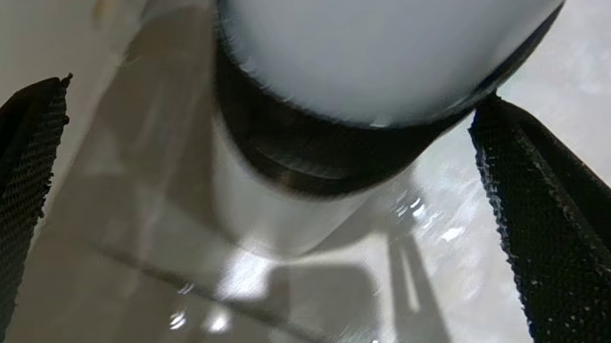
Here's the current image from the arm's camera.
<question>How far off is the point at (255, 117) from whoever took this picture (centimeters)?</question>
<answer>Approx. 12cm</answer>
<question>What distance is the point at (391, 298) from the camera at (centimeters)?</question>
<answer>Approx. 28cm</answer>
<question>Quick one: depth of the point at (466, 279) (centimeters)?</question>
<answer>Approx. 29cm</answer>
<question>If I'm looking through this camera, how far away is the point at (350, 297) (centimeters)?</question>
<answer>Approx. 28cm</answer>
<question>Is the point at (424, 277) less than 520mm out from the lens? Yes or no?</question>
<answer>Yes</answer>
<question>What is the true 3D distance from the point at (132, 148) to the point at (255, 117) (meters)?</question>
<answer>Approx. 0.18m</answer>
